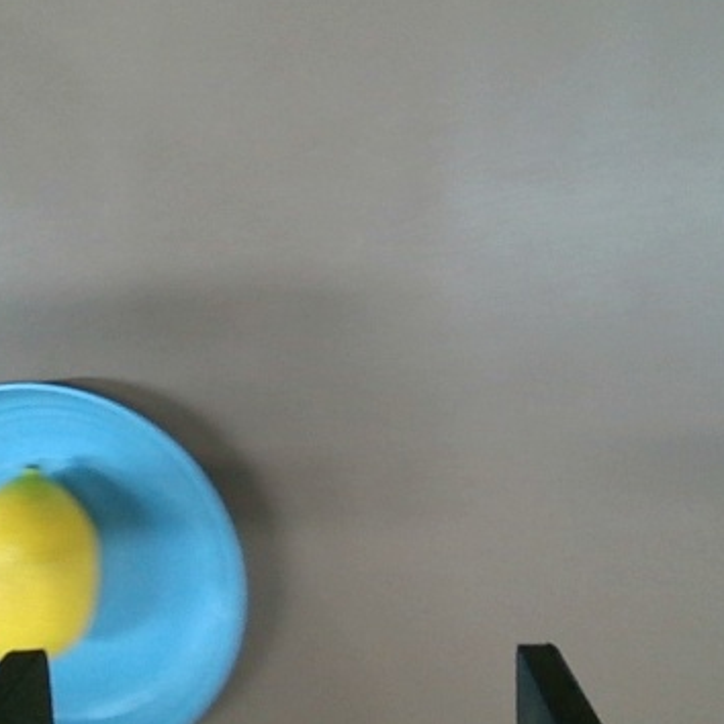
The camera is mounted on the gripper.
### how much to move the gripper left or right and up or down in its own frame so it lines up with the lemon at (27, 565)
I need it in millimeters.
left 116 millimeters and down 40 millimeters

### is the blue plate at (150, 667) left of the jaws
yep

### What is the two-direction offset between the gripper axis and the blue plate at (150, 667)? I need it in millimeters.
left 80 millimeters and down 112 millimeters

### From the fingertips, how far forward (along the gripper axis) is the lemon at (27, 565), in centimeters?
16 centimeters

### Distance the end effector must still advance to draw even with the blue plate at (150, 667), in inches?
8 inches

